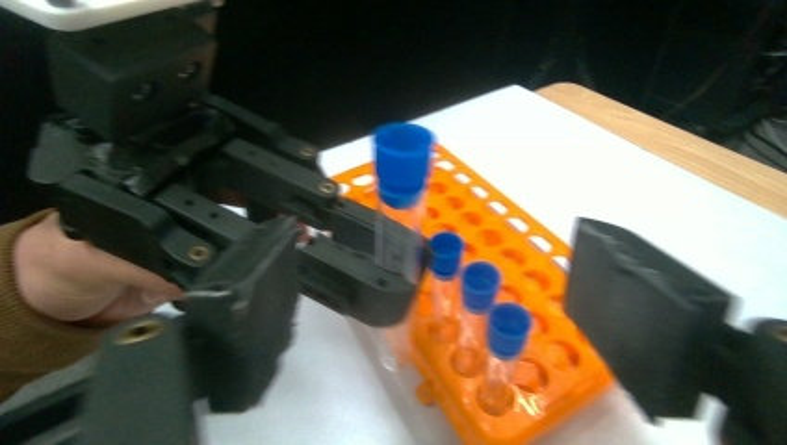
Input: Making a collage where they overlap and the real depth order is kept, which of the blue-capped test tube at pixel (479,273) or the blue cap at pixel (403,139) goes in front?
Output: The blue cap.
Input: To get the blue cap at pixel (403,139) sharp after focusing on the blue-capped test tube, would the focus have to move closer in?
Output: Yes.
Input: If the orange rack at pixel (561,375) must leave the photo by the nearest side, which way does it travel, right or left?
Output: Right.
Input: A hand reaching in from which edge of the photo is more likely to knock the orange rack at pixel (561,375), right or left?
Output: Right.
